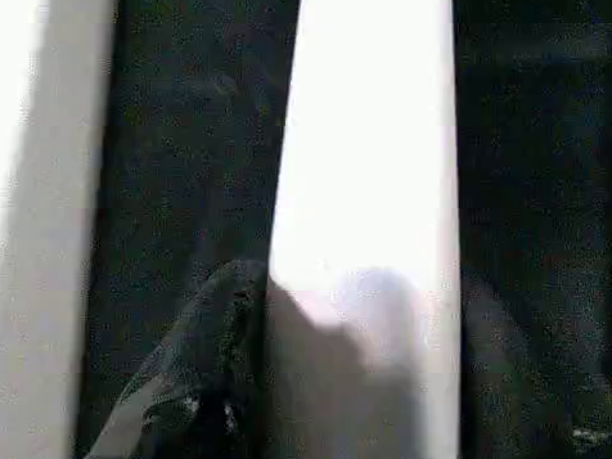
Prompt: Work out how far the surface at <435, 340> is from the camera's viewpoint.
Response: 91 mm

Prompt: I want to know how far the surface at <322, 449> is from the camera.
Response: 91 mm

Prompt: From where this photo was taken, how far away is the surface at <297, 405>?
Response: 94 mm

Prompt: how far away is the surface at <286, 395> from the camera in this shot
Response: 94 mm

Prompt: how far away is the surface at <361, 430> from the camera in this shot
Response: 90 mm

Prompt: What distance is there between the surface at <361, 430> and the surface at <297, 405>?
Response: 13 mm

